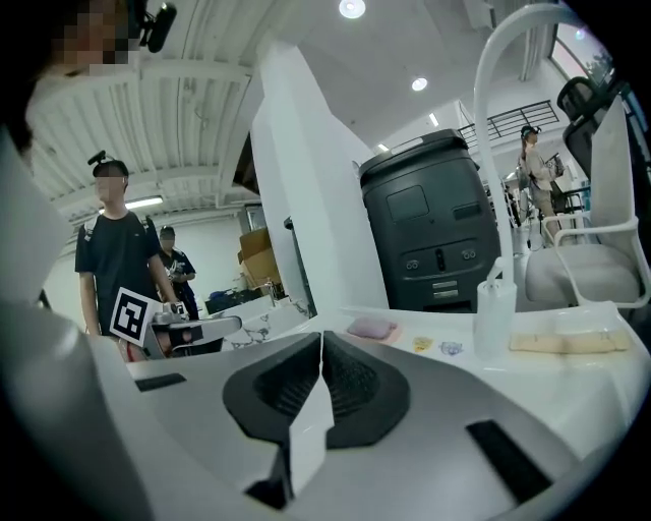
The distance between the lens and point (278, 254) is 1.47 m.
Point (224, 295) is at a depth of 1.25 m.
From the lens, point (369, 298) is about 0.56 m away.
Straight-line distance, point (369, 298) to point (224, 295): 1.31 m.
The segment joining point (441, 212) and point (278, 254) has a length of 1.35 m.
